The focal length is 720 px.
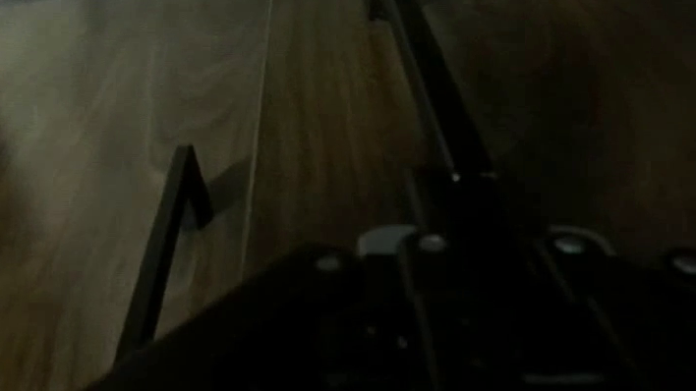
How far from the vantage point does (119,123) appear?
501 mm

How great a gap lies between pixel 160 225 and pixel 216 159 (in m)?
0.111

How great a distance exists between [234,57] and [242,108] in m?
0.094

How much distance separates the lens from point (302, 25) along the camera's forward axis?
0.916 ft

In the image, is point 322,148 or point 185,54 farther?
point 185,54

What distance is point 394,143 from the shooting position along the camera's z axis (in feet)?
0.700

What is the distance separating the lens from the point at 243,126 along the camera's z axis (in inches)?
18.56

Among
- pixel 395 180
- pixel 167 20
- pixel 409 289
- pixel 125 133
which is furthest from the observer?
pixel 167 20

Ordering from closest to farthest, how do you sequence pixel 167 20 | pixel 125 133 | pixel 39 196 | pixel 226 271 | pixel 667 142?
1. pixel 667 142
2. pixel 226 271
3. pixel 39 196
4. pixel 125 133
5. pixel 167 20

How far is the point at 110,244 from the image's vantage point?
15.04 inches

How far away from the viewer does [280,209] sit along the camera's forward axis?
191 millimetres

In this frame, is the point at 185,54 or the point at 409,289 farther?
the point at 185,54

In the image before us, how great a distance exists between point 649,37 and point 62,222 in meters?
0.314

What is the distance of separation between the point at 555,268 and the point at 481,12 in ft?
0.619

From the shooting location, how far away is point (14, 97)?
572 millimetres

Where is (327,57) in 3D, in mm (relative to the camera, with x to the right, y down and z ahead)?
(-7, -50, 257)

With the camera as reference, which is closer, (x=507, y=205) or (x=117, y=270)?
(x=507, y=205)

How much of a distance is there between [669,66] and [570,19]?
0.149 ft

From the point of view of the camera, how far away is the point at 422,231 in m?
0.137

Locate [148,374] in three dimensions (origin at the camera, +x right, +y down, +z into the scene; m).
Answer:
(-0.026, 0.023, 0.095)

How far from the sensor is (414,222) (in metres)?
0.148

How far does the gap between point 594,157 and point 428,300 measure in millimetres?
129

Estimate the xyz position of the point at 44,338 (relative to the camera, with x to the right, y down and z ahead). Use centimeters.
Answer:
(-13.7, 6.5, 32.8)
